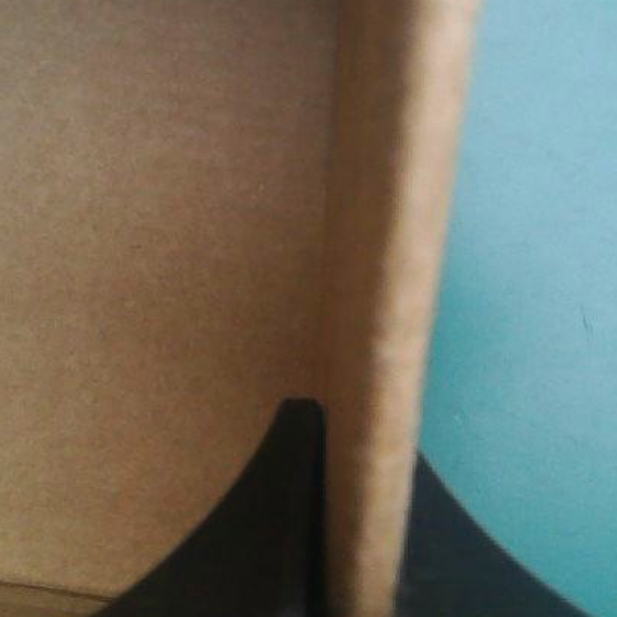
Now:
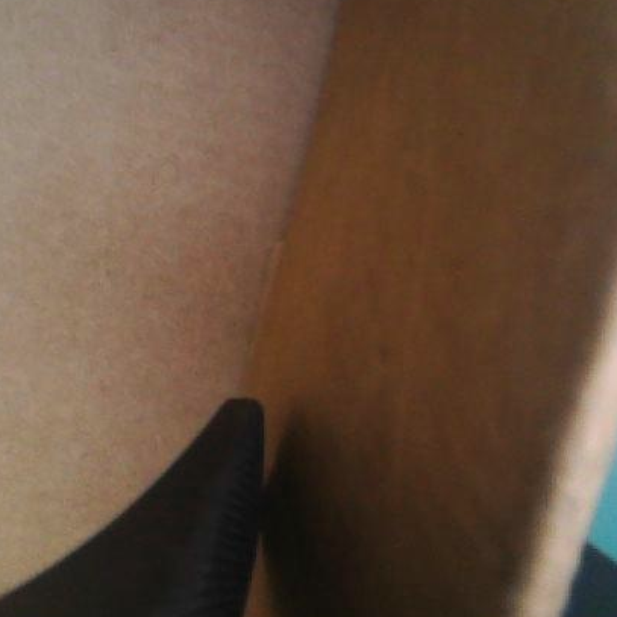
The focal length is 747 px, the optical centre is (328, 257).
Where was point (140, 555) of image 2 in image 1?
on the gripper
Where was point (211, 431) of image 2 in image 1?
on the gripper
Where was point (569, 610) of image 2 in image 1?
on the gripper
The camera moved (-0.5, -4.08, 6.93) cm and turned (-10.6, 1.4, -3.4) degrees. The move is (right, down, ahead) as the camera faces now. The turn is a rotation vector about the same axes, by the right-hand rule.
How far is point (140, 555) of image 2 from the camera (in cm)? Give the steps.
Match in image 1: it moves with the camera, so can't triangulate
Estimated depth ≈ 7.5 cm
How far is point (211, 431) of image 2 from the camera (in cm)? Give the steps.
Match in image 1: it moves with the camera, so can't triangulate
Estimated depth ≈ 10.4 cm
